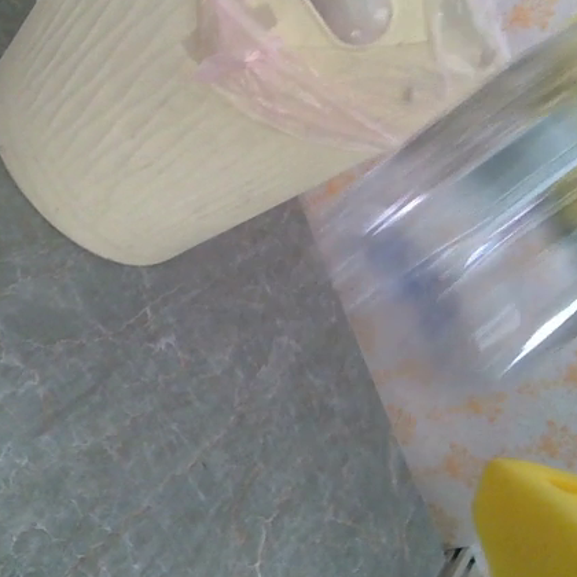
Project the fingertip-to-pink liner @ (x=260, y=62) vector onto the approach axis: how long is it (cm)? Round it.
about 22 centimetres
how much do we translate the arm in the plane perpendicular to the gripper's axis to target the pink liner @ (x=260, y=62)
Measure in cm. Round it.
2 centimetres to the right, then 5 centimetres up
